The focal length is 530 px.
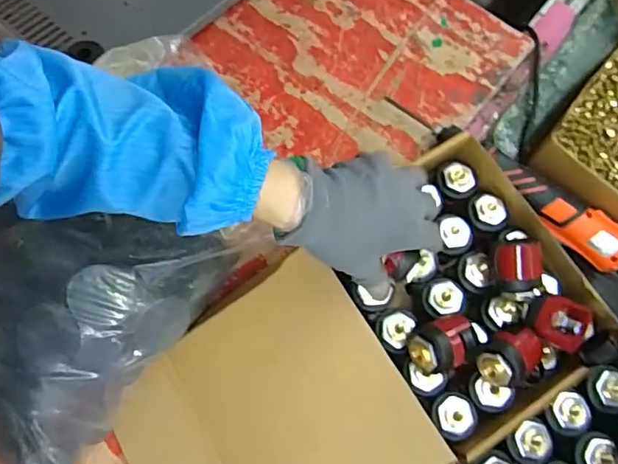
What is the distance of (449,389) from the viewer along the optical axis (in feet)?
1.642

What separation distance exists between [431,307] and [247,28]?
1.330 ft

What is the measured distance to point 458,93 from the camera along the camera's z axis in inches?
24.90

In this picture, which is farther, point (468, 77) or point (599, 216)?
point (468, 77)

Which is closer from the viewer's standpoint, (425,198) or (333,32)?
(425,198)

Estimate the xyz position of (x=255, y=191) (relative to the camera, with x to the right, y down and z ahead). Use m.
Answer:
(-0.035, -0.027, 0.350)

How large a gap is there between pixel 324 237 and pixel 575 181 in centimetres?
33.6

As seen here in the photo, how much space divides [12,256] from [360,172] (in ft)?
0.886

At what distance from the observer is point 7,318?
1.310 feet

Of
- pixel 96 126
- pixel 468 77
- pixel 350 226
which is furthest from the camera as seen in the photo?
pixel 468 77

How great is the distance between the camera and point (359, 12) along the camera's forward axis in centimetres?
66.8

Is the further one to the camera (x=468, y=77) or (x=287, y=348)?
(x=468, y=77)

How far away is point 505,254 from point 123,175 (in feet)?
1.100

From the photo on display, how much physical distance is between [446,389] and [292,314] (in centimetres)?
16.0

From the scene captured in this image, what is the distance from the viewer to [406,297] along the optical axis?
1.803 ft

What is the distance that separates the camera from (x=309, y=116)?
0.619 metres

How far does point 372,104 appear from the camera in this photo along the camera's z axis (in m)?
0.623

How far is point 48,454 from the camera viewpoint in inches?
16.56

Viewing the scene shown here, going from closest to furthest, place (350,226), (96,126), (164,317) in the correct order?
(96,126) < (350,226) < (164,317)

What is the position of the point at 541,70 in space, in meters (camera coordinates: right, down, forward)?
(0.284, -0.198, 0.651)

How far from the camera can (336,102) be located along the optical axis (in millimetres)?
624

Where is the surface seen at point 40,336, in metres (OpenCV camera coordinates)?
(-0.202, 0.078, 0.400)

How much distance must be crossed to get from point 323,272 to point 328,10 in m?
0.350
